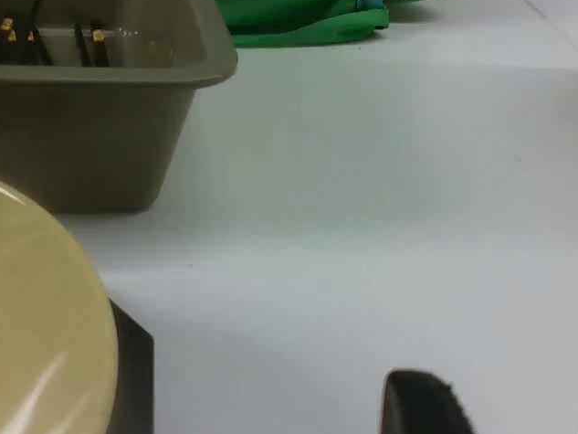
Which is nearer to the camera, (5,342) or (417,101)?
(5,342)

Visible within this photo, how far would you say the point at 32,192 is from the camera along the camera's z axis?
398mm

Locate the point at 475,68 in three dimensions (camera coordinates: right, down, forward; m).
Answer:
(0.141, -0.113, 0.644)

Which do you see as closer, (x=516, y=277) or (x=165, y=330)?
(x=165, y=330)

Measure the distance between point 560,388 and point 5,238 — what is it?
0.773ft

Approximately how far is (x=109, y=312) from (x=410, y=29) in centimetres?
53.1

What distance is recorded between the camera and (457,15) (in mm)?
739

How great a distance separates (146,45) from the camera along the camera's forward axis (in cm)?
54.6

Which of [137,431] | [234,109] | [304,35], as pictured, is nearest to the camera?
[137,431]

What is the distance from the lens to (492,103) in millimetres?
595

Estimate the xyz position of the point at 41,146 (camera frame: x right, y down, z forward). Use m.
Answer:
(-0.114, -0.032, 0.373)

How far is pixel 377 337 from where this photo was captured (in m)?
0.370

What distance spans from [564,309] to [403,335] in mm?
87

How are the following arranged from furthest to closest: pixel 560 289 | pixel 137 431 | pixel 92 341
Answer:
1. pixel 560 289
2. pixel 137 431
3. pixel 92 341

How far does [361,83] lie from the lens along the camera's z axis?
0.594m

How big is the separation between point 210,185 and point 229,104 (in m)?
0.101

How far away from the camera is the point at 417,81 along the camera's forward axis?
2.002 ft

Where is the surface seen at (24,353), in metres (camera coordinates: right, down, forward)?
(-0.080, 0.041, 0.244)

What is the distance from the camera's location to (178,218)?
1.389 ft

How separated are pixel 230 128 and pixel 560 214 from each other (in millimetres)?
197

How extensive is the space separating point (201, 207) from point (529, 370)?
7.00 inches

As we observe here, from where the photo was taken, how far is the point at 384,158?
507mm

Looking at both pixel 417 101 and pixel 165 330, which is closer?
pixel 165 330
